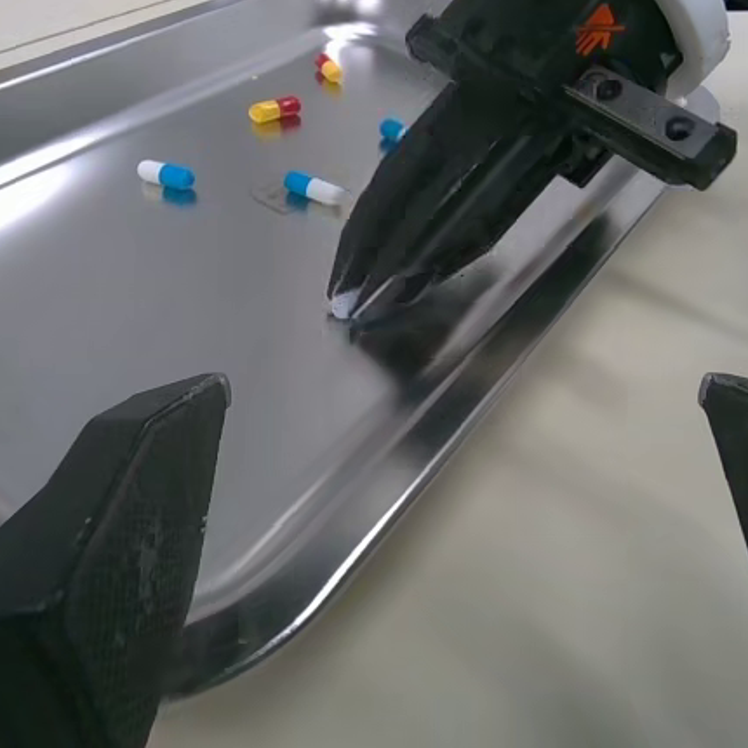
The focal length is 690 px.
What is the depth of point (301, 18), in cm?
32.6
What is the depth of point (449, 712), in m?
0.123
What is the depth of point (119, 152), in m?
0.249
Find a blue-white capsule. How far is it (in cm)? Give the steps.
Position in the image: (298, 183)
Edge pixels: (286, 179), (343, 199)
Size in the image = sqrt((343 - 286)**2 + (199 - 179)**2) = 60 px
Actual size ~ 2.1 cm
Depth = focal length * actual size / size in the image = 690 * 2.1 / 60 = 24.1 cm
